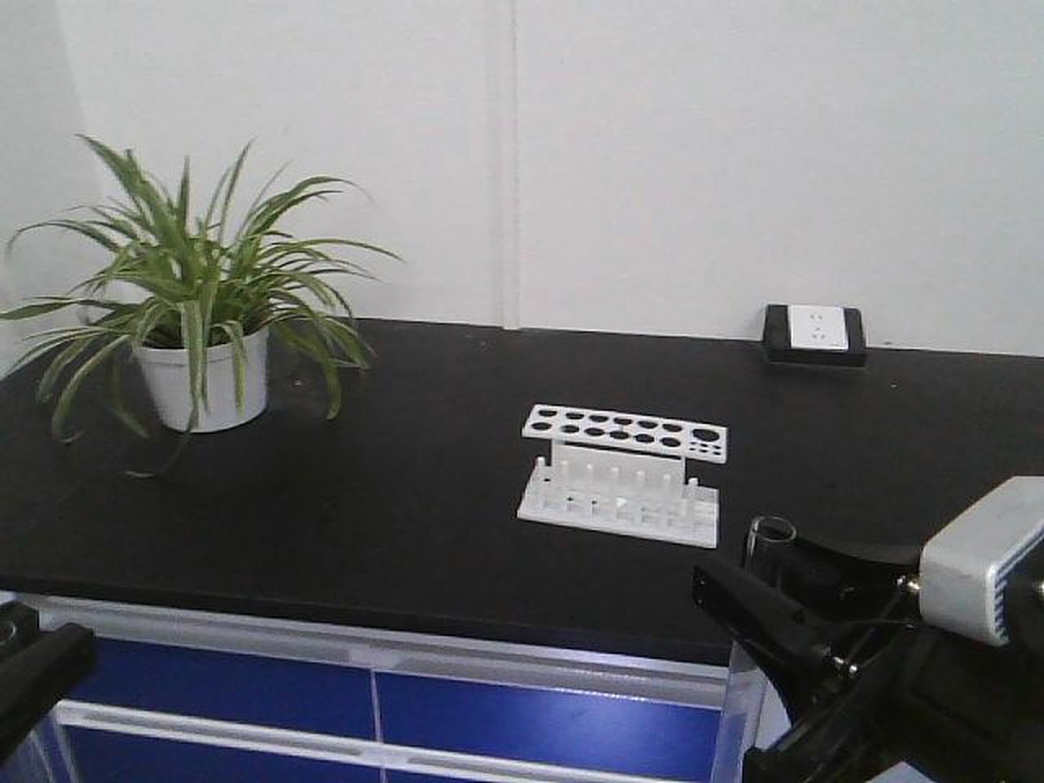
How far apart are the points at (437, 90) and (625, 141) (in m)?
0.314
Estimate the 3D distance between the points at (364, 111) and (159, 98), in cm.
37.2
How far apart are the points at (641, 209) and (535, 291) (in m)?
0.230
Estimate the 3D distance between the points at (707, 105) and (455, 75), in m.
0.401
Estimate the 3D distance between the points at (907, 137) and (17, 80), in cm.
131.9
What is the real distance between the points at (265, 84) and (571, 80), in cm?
51.7
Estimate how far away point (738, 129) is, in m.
1.252
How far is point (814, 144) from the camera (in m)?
1.250
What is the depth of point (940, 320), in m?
1.321
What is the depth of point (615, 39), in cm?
123.1
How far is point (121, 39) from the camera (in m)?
1.351
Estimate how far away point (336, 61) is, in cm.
131.1
